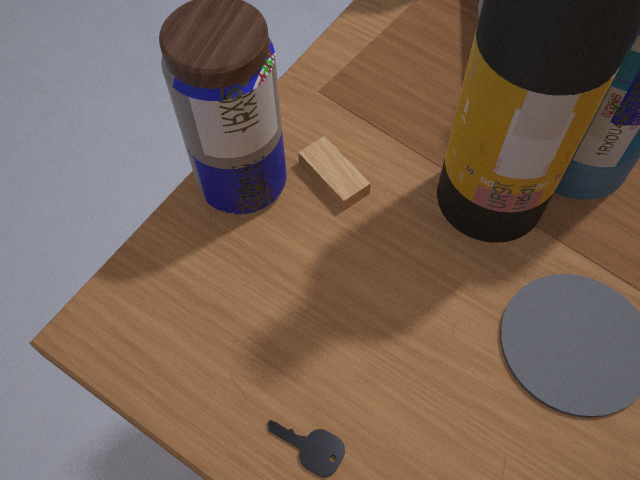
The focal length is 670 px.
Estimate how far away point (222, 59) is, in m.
0.36
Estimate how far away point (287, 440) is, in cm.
40.0
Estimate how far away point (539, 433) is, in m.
0.40
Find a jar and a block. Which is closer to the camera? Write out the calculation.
Jar: pixel (226, 101), depth ~ 37.2 cm
Block: pixel (334, 173), depth ~ 48.1 cm
Comparison: 37.2 < 48.1
Answer: jar
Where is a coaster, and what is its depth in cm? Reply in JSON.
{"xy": [573, 345], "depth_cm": 42.6}
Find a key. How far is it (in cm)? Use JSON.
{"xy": [313, 448], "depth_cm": 39.7}
